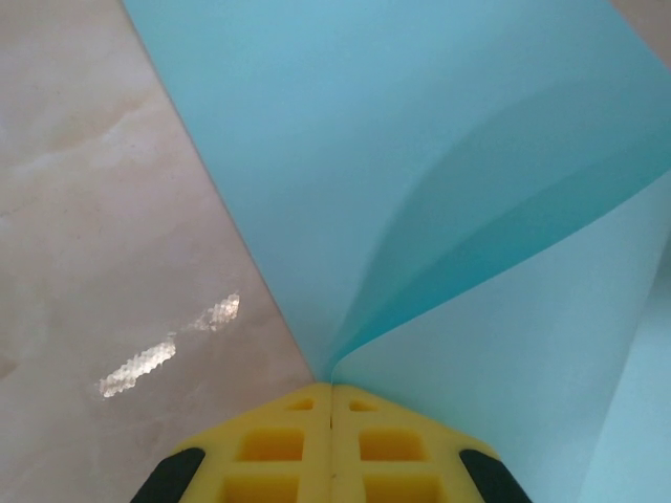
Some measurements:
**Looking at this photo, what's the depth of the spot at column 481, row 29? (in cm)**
9 cm.

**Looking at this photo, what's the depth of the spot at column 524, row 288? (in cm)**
10 cm.

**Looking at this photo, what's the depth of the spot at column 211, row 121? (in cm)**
9 cm.

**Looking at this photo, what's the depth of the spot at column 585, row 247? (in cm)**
10 cm.

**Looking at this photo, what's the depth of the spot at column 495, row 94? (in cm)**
9 cm.

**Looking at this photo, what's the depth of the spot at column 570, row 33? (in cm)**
10 cm.

